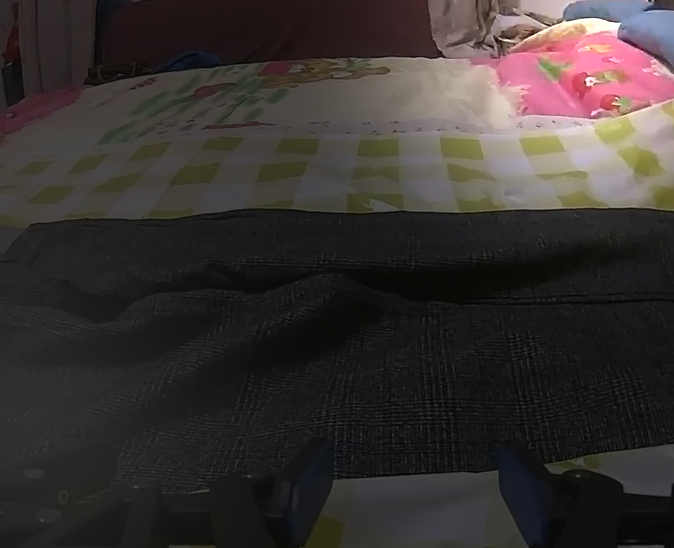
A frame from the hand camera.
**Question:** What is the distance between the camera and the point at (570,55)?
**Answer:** Close to 861 millimeters.

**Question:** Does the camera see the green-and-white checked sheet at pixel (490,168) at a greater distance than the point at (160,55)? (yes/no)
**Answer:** no

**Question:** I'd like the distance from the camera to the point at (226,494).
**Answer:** Roughly 84 millimeters.

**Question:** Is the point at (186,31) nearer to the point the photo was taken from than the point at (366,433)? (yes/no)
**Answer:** no

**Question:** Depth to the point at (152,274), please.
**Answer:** It's 343 millimeters away.

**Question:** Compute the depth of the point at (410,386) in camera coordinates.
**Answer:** Roughly 264 millimeters from the viewpoint.

